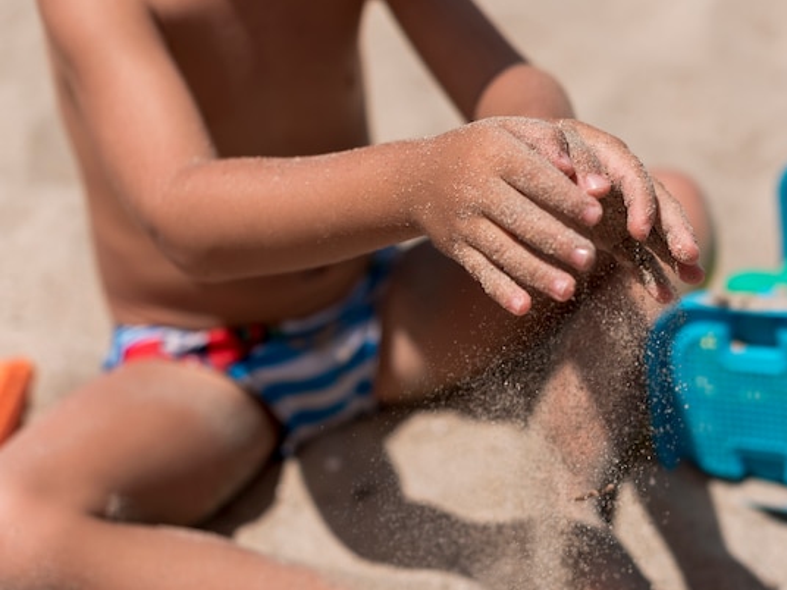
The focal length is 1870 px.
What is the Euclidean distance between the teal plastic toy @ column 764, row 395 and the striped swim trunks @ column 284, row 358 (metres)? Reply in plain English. They're about 0.3 meters apart.
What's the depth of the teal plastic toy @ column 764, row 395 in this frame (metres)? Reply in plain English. About 1.2 meters.
